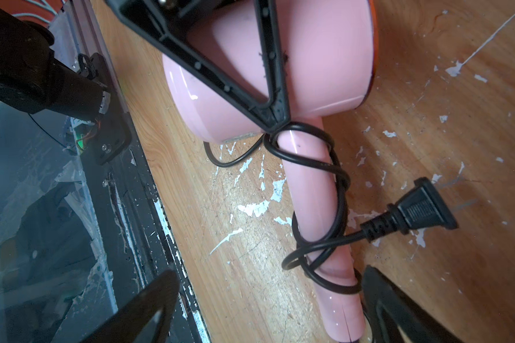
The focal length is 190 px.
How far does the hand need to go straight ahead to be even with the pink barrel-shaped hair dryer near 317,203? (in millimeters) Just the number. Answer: 42
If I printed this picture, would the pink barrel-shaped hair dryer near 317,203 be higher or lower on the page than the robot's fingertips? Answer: higher
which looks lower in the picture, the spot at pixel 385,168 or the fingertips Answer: the fingertips
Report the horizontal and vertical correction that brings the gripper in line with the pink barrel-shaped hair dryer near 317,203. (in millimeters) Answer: 30 right, then 12 up
